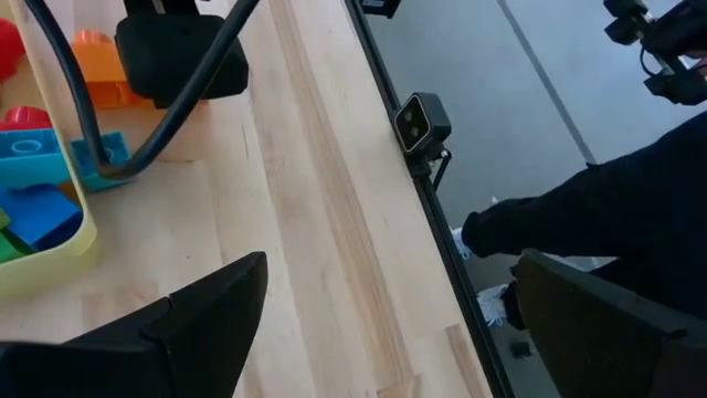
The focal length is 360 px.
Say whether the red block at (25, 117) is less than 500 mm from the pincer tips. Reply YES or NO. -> YES
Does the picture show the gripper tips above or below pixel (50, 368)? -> above
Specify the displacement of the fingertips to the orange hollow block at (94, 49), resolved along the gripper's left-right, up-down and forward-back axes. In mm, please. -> 211 mm left, 73 mm up and 196 mm forward
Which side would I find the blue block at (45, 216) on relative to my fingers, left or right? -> left
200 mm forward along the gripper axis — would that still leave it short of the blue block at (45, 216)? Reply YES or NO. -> NO
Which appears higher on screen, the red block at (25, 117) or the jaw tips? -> the red block at (25, 117)
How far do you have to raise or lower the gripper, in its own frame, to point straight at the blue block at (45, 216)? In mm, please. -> 24 mm down
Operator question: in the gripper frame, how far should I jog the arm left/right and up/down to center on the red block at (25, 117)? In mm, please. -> 231 mm left and 28 mm up
